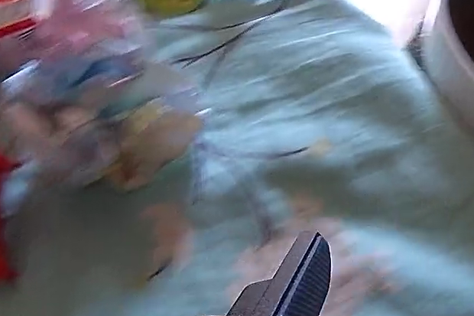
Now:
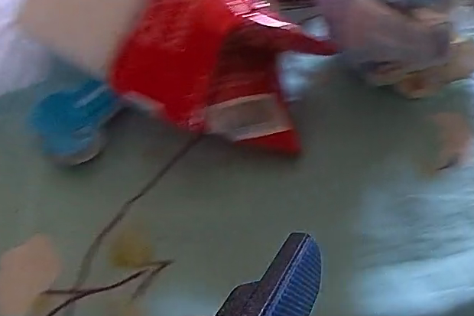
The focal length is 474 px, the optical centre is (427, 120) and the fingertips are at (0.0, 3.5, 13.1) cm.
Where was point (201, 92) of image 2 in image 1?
out of view
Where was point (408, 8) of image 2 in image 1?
[55, 110]
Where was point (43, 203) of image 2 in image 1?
out of view
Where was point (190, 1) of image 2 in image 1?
out of view
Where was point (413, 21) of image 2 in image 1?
[57, 128]
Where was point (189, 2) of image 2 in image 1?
out of view
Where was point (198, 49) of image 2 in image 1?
out of view
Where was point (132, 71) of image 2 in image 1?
out of view
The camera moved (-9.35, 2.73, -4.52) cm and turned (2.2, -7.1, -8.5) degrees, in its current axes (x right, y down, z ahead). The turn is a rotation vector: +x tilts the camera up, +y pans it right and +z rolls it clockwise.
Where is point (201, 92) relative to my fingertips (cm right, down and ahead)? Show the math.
In image 1: out of view, so can't triangulate
Estimated depth ≈ 14.2 cm
Right of the camera ≈ -7.4 cm
Down from the camera ≈ -0.9 cm
Offset = (right, down, depth) - fingertips = (-7.4, -0.9, 14.2) - (0.0, 3.5, 13.1) = (-7.4, -4.4, 1.1) cm
Between the fingers? no
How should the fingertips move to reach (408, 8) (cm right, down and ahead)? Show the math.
In image 1: (55, 110)
Lens distortion: too large to triangulate
Estimated depth ≈ 17.4 cm
Right of the camera = (x - centre x) × depth / focal length = (408 - 427) × 17.4 / 474 = -0.7 cm
Down from the camera = (y - centre y) × depth / focal length = (8 - 120) × 17.4 / 474 = -4.1 cm
Offset = (right, down, depth) - fingertips = (-0.7, -4.1, 17.4) - (0.0, 3.5, 13.1) = (-0.7, -7.6, 4.3) cm
Between the fingers? no
